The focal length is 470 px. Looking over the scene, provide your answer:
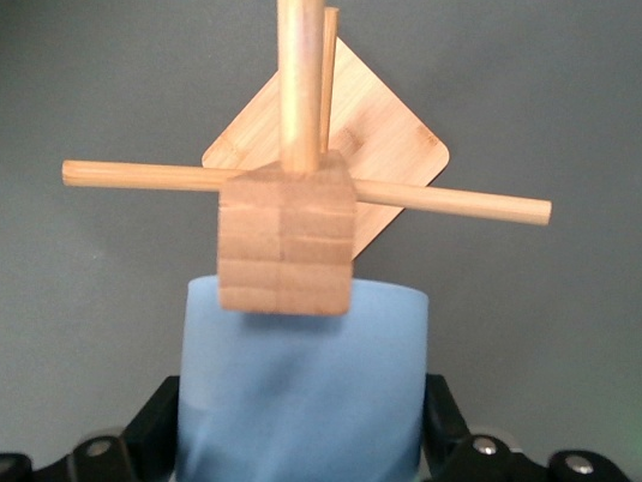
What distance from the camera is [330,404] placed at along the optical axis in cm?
11.3

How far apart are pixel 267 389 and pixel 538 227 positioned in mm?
386

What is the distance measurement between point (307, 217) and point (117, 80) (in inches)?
15.69

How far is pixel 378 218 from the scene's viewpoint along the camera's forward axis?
16.62 inches

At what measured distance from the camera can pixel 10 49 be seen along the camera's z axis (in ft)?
1.33

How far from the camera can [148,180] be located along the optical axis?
17.5cm

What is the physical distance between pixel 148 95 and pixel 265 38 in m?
0.12

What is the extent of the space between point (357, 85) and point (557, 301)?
0.28 metres

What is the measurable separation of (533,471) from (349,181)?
0.08m

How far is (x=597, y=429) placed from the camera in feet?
1.54

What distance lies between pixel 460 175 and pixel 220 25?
0.821 ft

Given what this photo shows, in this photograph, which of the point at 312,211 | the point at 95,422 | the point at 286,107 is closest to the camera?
the point at 312,211

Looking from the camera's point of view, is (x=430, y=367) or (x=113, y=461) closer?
(x=113, y=461)

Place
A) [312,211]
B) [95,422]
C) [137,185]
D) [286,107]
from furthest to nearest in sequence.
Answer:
[95,422] → [137,185] → [286,107] → [312,211]

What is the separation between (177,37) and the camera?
1.319 ft

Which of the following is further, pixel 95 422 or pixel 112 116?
pixel 95 422

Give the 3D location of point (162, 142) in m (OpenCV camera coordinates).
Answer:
(-0.144, -0.090, 0.421)

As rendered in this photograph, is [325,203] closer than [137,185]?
Yes

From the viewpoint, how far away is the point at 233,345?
0.376ft

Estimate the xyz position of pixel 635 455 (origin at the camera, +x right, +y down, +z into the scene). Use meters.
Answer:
(0.324, 0.221, 0.474)

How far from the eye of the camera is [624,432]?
469mm

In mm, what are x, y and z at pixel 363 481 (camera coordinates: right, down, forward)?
(10, 60, 115)

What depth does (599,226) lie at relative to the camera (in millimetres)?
428
